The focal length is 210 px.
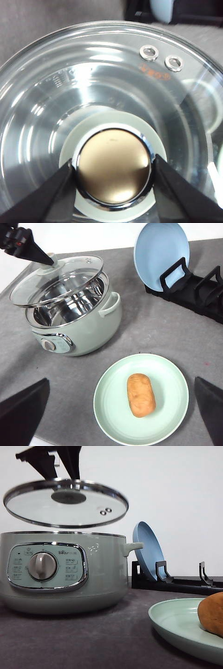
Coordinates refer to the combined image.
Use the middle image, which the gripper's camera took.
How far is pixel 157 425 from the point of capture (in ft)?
1.32

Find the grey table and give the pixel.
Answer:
[164,325]

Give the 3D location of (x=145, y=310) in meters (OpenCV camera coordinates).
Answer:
(0.102, -0.072, 0.625)

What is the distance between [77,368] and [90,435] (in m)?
0.18

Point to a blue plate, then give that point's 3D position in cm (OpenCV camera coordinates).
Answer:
(159, 248), at (14.2, -25.0, 60.9)

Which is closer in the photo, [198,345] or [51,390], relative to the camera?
[198,345]

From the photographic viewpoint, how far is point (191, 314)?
1.836 ft

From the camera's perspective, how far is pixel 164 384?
0.45 metres

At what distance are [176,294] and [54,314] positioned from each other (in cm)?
35.7

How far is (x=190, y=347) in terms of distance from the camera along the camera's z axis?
1.625 feet

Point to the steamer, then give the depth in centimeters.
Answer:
(79, 322), 48.5 centimeters

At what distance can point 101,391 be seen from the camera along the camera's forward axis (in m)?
0.48

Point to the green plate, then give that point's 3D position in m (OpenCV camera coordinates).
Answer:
(166, 371), at (0.123, 0.083, 0.465)

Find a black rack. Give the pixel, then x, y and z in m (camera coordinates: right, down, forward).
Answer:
(211, 299), at (0.262, -0.092, 0.540)

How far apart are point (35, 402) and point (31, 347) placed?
2.023 feet

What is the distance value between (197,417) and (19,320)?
68.3 cm

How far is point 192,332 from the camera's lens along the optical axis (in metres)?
0.52

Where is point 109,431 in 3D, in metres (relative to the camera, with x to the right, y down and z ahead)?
(-0.003, 0.191, 0.416)

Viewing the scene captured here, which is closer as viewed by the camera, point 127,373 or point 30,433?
point 30,433

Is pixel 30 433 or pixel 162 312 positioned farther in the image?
pixel 162 312

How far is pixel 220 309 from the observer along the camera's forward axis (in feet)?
1.65

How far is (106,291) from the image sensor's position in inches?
20.50
